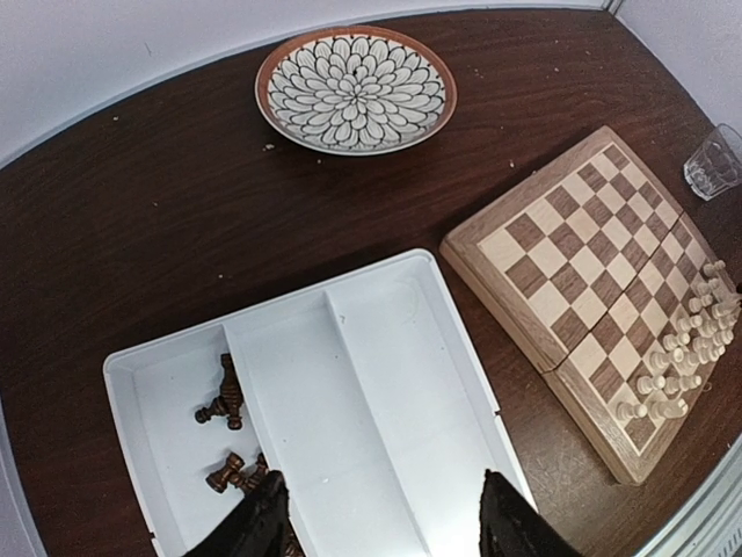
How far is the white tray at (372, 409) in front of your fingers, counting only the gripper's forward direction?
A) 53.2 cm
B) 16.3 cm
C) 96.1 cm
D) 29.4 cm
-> B
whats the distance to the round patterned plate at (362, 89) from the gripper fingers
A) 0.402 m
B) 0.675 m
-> A
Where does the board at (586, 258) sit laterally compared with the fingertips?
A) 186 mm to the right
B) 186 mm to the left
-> A
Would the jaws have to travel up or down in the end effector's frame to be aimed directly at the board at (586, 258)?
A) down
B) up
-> A
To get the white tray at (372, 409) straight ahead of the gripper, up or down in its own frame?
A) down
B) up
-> A
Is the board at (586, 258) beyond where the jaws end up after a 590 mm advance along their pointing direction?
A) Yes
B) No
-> B
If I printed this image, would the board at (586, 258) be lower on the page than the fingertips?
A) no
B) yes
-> A
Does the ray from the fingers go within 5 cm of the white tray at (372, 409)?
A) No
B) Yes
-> A
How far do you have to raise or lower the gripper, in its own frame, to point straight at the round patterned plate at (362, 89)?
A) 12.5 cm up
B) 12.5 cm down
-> A
